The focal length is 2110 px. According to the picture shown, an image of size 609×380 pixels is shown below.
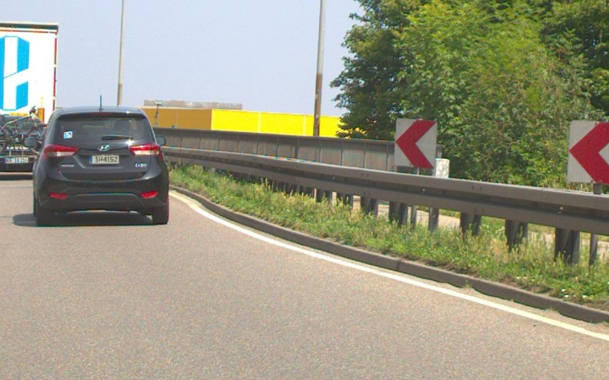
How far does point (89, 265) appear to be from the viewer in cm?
2092

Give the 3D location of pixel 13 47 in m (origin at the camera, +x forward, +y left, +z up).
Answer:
(56.95, 7.88, 3.82)

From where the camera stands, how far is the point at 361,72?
48590 mm

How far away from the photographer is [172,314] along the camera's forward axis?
15.9 metres

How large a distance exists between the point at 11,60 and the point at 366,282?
3918cm

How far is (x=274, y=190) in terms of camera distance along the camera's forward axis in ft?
104

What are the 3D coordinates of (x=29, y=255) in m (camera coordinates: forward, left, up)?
(21.92, 2.85, -0.68)

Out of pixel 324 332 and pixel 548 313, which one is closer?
pixel 324 332

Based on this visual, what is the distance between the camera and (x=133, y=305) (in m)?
16.6

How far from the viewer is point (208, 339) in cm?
1412

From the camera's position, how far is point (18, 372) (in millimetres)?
12311

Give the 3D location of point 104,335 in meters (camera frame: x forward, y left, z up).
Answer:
(14.30, 1.35, -0.98)

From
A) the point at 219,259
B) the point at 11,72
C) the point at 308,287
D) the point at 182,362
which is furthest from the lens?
the point at 11,72

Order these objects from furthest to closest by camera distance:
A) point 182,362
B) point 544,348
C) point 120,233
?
point 120,233, point 544,348, point 182,362

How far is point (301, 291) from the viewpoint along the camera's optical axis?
58.9 feet

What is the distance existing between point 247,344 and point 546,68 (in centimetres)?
1952

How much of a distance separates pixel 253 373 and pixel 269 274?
7.65 meters

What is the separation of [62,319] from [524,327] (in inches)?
131

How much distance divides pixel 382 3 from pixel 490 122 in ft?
52.8

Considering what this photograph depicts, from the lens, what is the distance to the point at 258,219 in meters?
28.3

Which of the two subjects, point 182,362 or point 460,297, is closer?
point 182,362

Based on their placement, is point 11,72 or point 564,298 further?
point 11,72

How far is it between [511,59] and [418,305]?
53.3 feet
